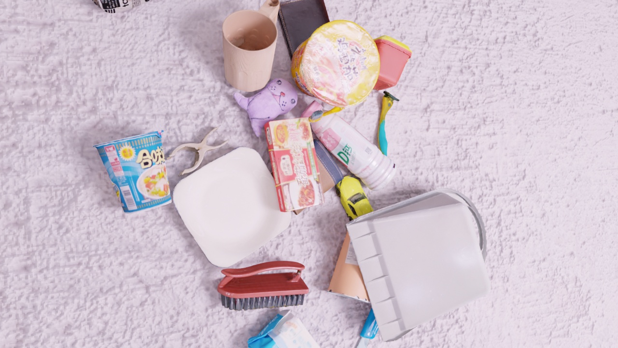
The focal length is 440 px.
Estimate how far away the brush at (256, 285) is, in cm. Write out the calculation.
Opposite edges: (217, 290), (304, 282)
Real span across the view ≈ 14.3 cm
Apparent span = √((304 − 217)² + (290 − 282)²) = 87 px
Depth = focal length × real span ÷ apparent span = 440 × 14.3 ÷ 87 = 72.3 cm
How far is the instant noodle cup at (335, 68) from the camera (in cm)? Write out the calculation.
Opposite edges: (291, 64), (380, 64)
Real span across the view ≈ 15.3 cm
Apparent span = 380 − 291 = 89 px
Depth = focal length × real span ÷ apparent span = 440 × 15.3 ÷ 89 = 75.6 cm
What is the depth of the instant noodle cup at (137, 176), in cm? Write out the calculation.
Opposite edges: (128, 137), (145, 209)
Real span across the view ≈ 11.1 cm
Apparent span = √((145 − 128)² + (209 − 137)²) = 74 px
Depth = focal length × real span ÷ apparent span = 440 × 11.1 ÷ 74 = 66.0 cm
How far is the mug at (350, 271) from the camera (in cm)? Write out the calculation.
Opposite edges: (346, 232), (346, 297)
Real span across the view ≈ 11.5 cm
Apparent span = 297 − 232 = 65 px
Depth = focal length × real span ÷ apparent span = 440 × 11.5 ÷ 65 = 77.8 cm
